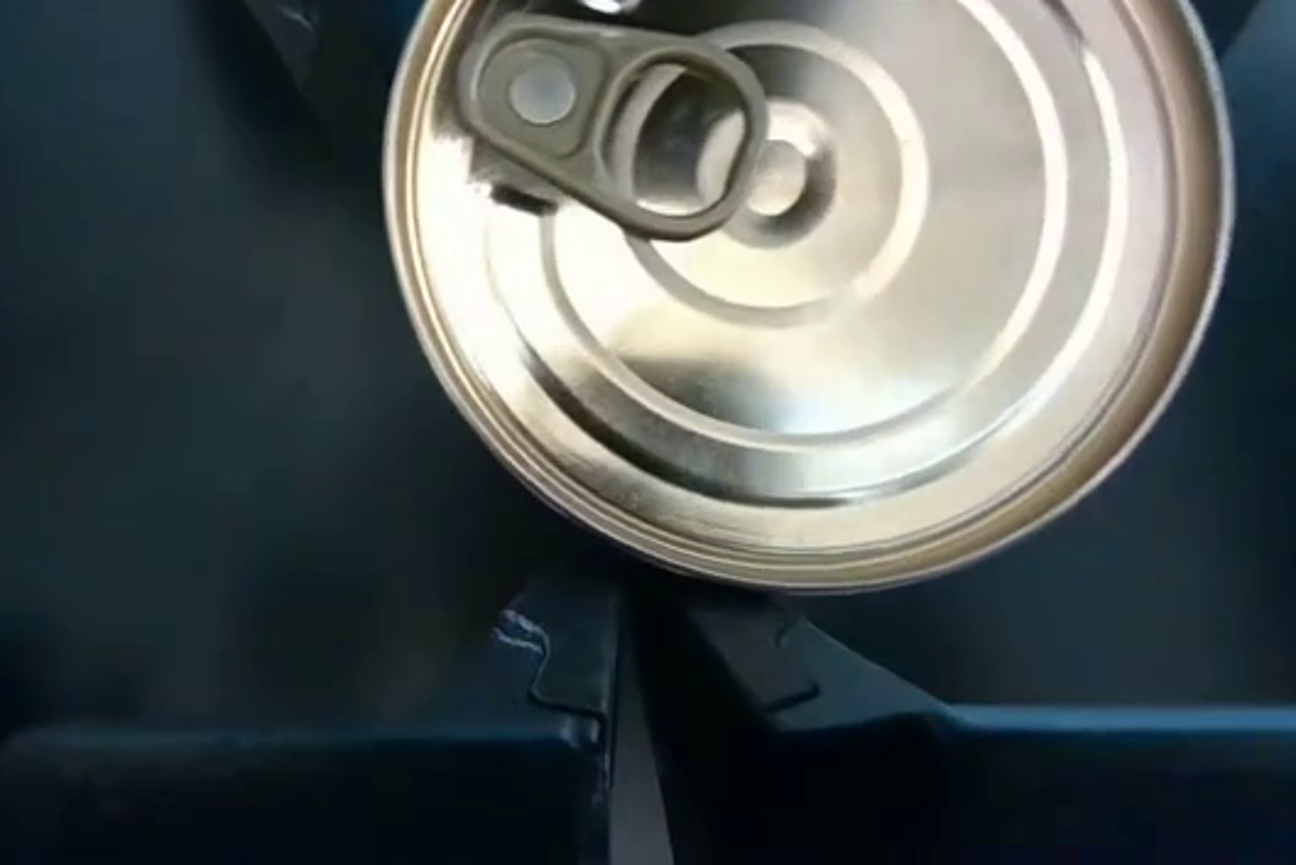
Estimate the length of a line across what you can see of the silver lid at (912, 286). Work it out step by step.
True size ≈ 8.5 cm
Edge pixels: (405, 286), (1216, 286)
Apparent size = 1216 − 405 = 811 px
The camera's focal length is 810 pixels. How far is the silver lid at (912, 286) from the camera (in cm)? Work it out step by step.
Distance = focal length × true size ÷ apparent size = 810 × 8.5 ÷ 811 = 8.5 cm
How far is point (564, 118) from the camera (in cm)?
8.6
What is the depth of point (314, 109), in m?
0.128
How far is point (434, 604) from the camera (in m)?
0.126
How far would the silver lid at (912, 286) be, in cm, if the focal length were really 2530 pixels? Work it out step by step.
Distance = focal length × true size ÷ apparent size = 2530 × 8.5 ÷ 811 = 26.5 cm
